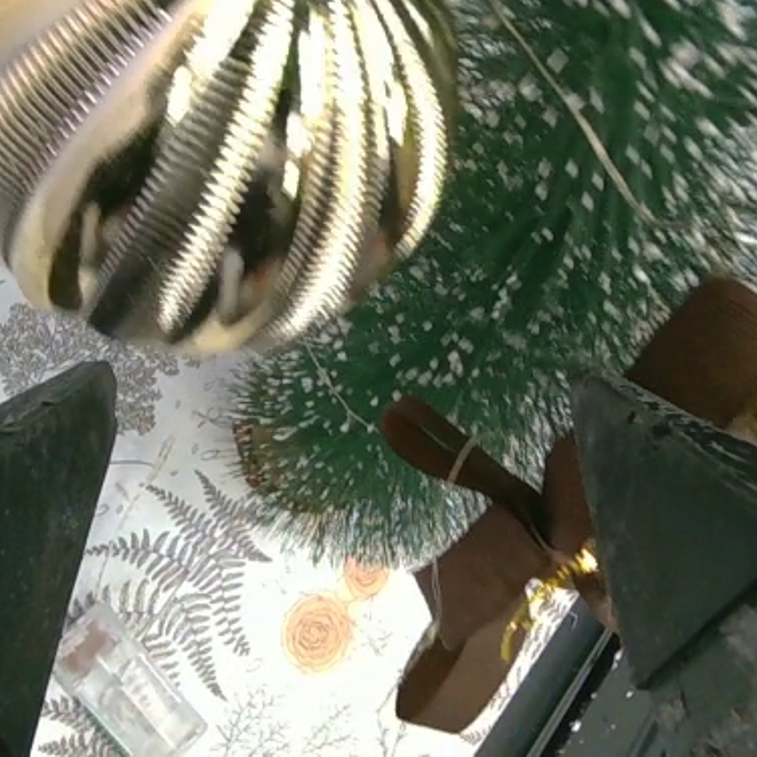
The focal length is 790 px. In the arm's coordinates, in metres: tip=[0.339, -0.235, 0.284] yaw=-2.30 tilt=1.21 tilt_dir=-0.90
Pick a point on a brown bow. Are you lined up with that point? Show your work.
Brown bow: pixel (723, 344)
Going straight down, the gripper lands at: (117, 470)
Gap right in the image ≈ 0.060 m
Gap up in the image ≈ 0.007 m
Image right, in the arm's axes = (cos(yaw), sin(yaw)) = (cos(-2.30), sin(-2.30)) = (-0.666, -0.746)
Image up, in the arm's axes = (-sin(yaw), cos(yaw)) = (0.746, -0.666)
Move = gap right × image right + gap up × image up = 0.060 × (-0.666, -0.746) + 0.007 × (0.746, -0.666) = (-0.035, -0.049) m
Goal = tip + move = (0.339, -0.235) + (-0.035, -0.049) = (0.304, -0.284) m
Distance to move = √((-0.035)² + (-0.049)²) = 0.060 m
Lined up (within 0.02 m)? 0.060 ≥ 0.02, so no
